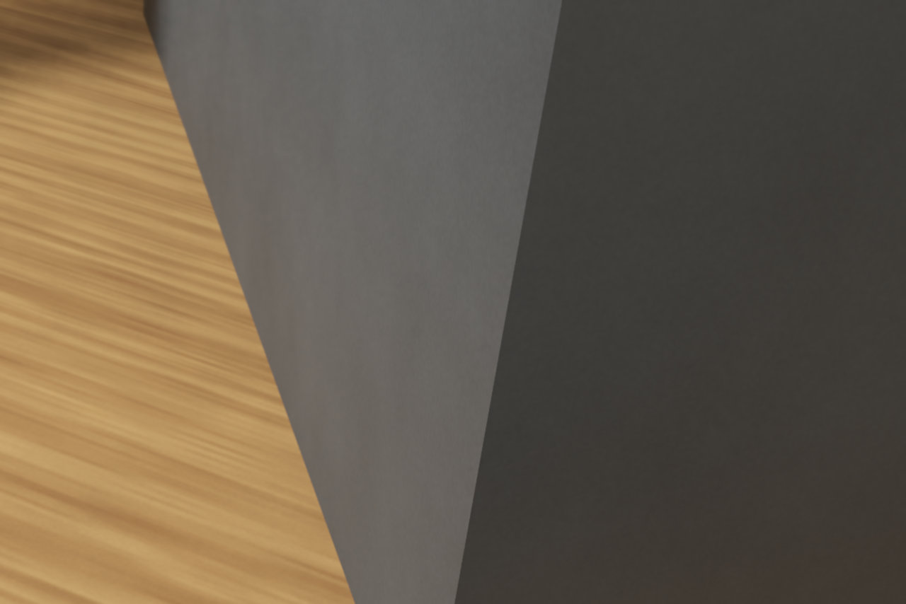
[request] I want to know how far the surface at 291,424 is from the camera.
[reply] Looks like 29.7 cm.
[request] What's the distance from my viewpoint to the surface at 604,593?
[reply] Close to 20.3 cm.
[request] Tell me: the surface at 704,477 or the surface at 229,217, which is nearer the camera?
[reply] Should be the surface at 704,477.
[request] Distance from the surface at 704,477 to the surface at 291,424?
[reply] The distance is about 12.4 cm.
